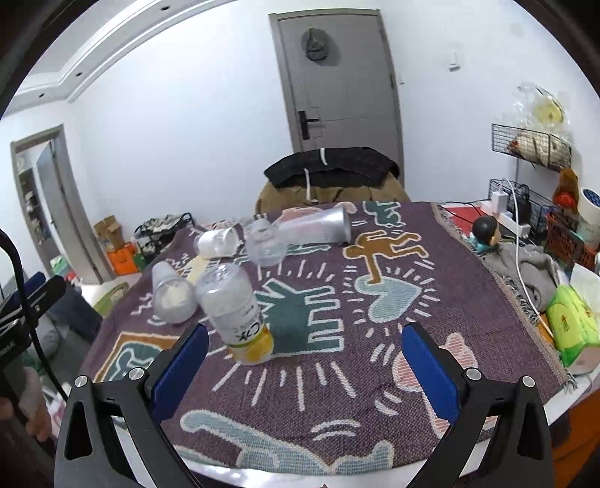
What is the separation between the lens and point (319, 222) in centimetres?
49.0

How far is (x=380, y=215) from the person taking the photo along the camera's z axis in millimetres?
595

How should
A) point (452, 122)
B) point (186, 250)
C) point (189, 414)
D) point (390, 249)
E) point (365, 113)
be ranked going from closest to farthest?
point (189, 414)
point (390, 249)
point (186, 250)
point (452, 122)
point (365, 113)

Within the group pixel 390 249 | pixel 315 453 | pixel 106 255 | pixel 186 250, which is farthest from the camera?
pixel 106 255

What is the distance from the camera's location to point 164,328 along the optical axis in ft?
1.182

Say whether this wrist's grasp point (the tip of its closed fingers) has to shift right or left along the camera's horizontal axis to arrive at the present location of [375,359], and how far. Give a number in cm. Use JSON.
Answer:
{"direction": "right", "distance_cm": 8.9}

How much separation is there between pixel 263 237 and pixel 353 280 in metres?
0.195

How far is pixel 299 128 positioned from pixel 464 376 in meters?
1.854

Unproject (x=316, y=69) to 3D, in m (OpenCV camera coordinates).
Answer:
(0.099, -1.430, 1.320)

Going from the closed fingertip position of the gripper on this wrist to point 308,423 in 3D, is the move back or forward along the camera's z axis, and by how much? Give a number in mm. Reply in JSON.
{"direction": "forward", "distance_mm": 76}

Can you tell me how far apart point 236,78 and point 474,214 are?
6.003 ft

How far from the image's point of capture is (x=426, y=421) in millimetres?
176

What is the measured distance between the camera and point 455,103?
0.767m

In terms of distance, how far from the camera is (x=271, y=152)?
5.587 ft

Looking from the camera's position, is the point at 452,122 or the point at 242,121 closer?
the point at 452,122

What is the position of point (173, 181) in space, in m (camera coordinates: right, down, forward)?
(-1.187, -0.701, 1.796)

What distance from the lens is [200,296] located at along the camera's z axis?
0.750ft

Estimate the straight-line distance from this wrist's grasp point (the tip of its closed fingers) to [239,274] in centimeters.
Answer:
13.2

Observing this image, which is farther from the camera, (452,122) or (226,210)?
(226,210)

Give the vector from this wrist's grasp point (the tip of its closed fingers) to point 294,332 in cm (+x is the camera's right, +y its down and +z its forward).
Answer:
(-1.4, 7.2, 19.5)

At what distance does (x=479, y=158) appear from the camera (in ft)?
2.443

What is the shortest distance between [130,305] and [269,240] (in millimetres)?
353

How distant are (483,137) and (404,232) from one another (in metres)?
0.726

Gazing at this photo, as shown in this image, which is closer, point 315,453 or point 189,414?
point 315,453

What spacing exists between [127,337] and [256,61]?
192.3cm

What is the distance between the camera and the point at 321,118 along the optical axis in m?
1.547

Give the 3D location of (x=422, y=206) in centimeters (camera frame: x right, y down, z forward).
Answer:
(33.3, -14.6, 57.9)
